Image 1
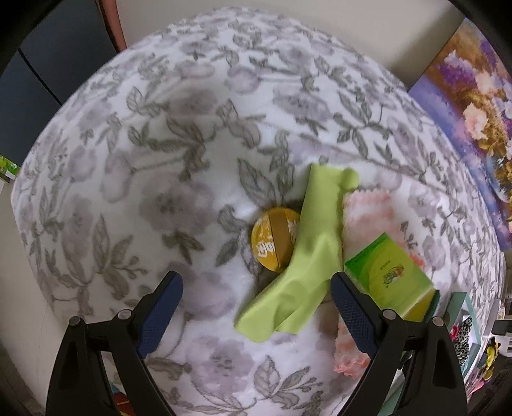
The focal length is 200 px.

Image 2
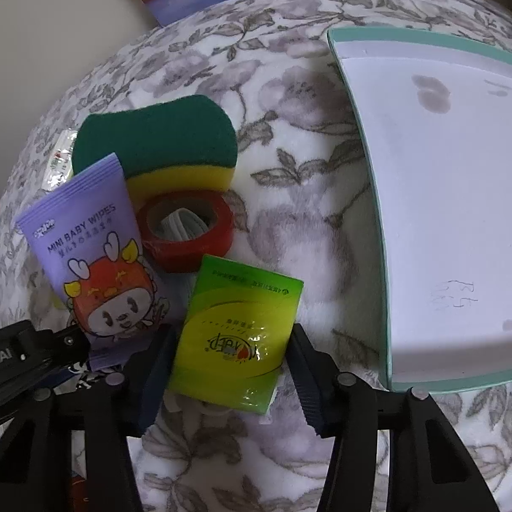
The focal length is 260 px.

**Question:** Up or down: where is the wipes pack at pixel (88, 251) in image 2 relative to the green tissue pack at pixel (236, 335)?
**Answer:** up

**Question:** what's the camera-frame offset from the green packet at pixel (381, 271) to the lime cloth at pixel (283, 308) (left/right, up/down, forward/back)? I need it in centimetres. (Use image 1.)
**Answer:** left by 6.9 centimeters / down by 3.3 centimeters / forward by 2.6 centimeters

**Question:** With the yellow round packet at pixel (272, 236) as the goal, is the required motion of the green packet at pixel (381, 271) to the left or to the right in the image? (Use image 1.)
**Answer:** left

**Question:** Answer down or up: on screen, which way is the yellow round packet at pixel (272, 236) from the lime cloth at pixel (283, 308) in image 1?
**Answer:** up

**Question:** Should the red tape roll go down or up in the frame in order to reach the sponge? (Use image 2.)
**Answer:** up

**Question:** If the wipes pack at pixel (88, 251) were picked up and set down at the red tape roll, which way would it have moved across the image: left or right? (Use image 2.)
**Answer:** right

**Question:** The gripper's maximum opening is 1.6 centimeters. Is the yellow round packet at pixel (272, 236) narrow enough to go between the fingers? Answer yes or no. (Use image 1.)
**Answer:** no

